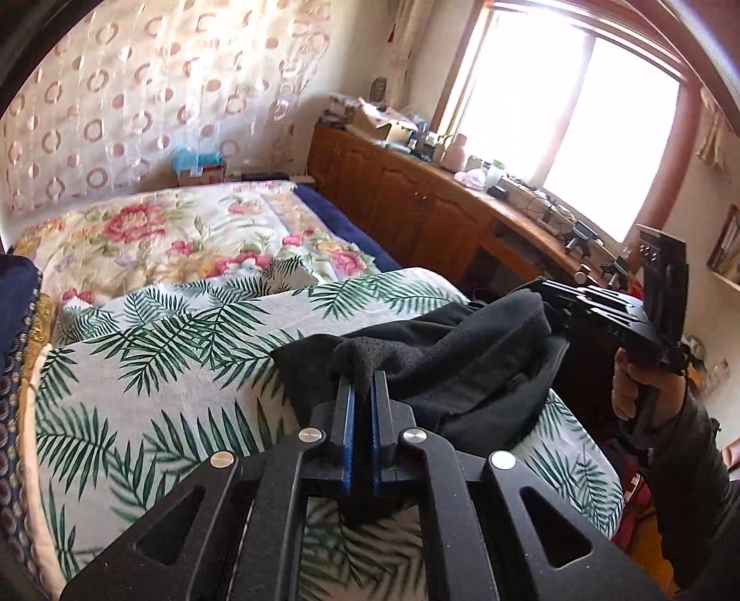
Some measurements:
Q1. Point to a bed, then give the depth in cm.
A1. x=139, y=370, 17 centimeters

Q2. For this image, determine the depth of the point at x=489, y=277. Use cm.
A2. Somewhere near 143 centimeters.

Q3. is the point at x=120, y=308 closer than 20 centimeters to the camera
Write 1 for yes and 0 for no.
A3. 0

